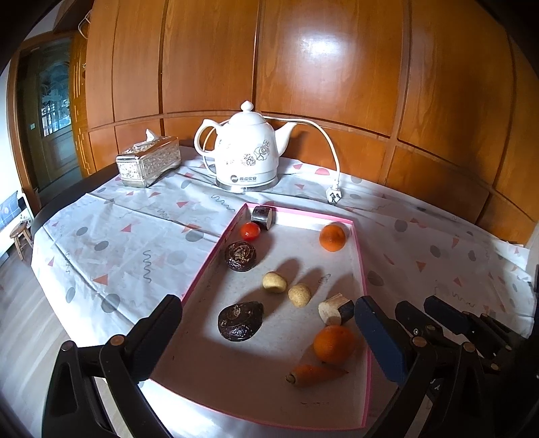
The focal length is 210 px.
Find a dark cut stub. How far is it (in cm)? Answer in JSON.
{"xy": [262, 217], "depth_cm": 31.5}
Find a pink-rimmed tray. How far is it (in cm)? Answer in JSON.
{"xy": [358, 270], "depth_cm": 24.7}
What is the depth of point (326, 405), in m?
0.133
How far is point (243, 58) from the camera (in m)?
0.413
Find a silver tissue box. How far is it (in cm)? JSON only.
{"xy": [148, 160], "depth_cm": 44.2}
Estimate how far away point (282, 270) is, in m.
0.267
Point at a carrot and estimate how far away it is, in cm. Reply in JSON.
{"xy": [315, 373], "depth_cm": 14.8}
